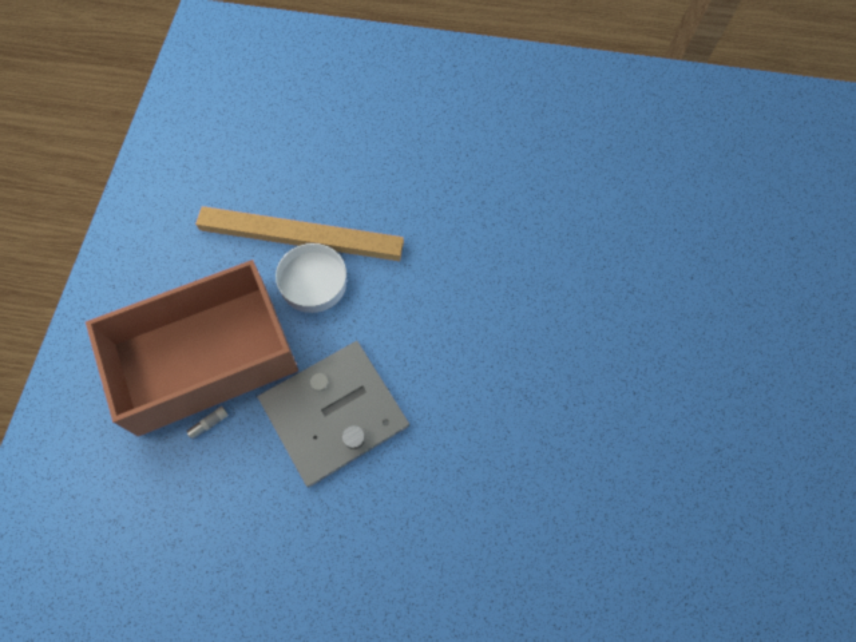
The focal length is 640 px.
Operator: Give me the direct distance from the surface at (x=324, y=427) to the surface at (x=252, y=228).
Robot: 29.8cm
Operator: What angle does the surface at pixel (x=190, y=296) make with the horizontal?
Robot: 90 deg
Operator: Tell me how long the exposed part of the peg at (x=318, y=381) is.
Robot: 0.7cm
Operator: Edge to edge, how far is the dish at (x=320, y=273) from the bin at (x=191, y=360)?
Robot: 1.5cm
